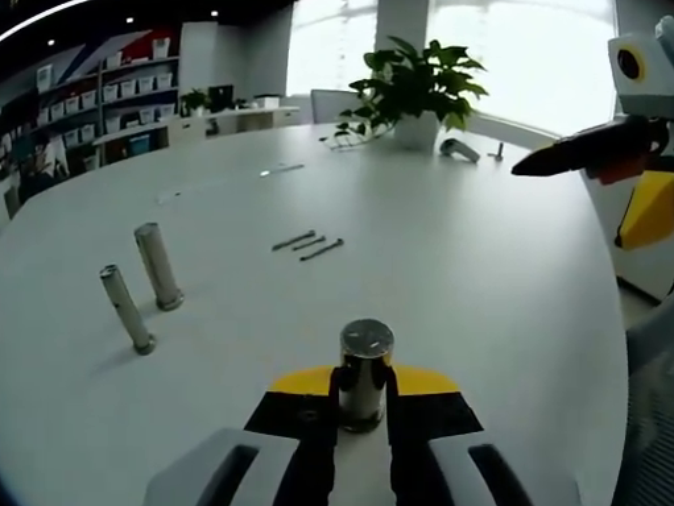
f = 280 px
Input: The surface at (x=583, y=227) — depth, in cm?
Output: 36.0 centimetres
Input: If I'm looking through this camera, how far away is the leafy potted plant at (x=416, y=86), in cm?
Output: 66.5 centimetres
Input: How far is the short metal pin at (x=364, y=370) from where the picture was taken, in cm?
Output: 9.6 centimetres
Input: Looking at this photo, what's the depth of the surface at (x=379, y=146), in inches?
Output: 29.6 inches
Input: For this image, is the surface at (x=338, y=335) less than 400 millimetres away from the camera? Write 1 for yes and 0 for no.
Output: 1
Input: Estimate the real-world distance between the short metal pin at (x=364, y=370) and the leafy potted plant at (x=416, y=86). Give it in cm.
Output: 79.7 centimetres
